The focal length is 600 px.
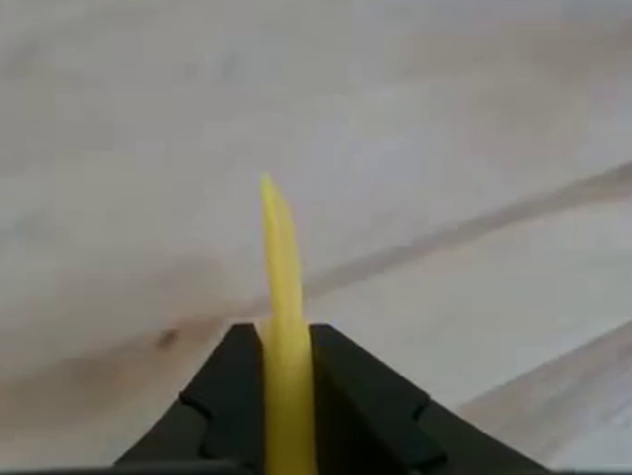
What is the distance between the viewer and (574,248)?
19.6 centimetres

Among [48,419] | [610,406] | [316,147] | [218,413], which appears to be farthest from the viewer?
[610,406]

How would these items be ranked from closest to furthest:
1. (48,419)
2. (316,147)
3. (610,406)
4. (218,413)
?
(218,413), (48,419), (316,147), (610,406)

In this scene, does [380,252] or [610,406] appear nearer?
[380,252]

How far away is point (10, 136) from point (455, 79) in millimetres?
130

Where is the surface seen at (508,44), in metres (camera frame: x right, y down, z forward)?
(0.060, -0.061, 0.200)

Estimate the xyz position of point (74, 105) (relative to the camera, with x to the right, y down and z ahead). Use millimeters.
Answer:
(-60, -33, 140)

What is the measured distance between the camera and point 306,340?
9.8 cm

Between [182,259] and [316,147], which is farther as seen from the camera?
[316,147]

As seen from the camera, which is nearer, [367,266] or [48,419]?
[48,419]

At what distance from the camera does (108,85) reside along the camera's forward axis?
145 mm

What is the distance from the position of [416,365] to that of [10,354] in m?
0.105

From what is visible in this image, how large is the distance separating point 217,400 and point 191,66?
0.106m

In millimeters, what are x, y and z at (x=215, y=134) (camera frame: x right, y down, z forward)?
(-27, -27, 154)

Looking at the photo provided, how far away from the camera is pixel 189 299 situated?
0.144 meters

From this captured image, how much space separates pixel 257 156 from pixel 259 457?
10.6cm

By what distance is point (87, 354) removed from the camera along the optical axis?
0.434ft

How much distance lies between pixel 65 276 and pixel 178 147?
0.043 metres

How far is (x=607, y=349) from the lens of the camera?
195 millimetres

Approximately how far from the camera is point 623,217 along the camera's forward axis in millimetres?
207

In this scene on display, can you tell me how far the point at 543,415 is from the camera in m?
0.181

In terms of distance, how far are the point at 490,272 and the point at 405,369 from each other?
4.0cm

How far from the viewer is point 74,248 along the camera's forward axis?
13.5 cm
